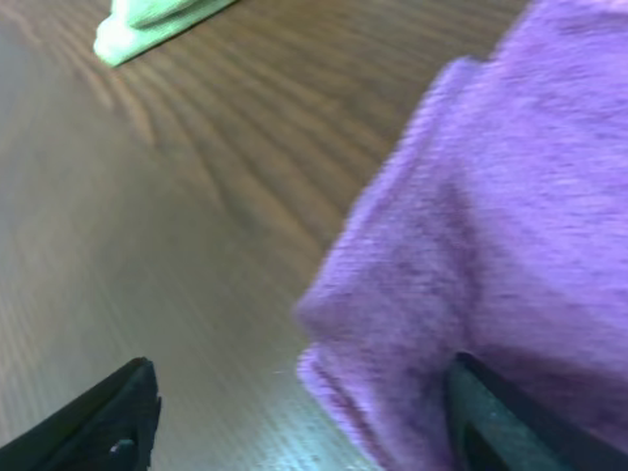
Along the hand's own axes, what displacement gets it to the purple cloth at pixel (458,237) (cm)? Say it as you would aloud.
right by four centimetres, up by three centimetres and forward by two centimetres
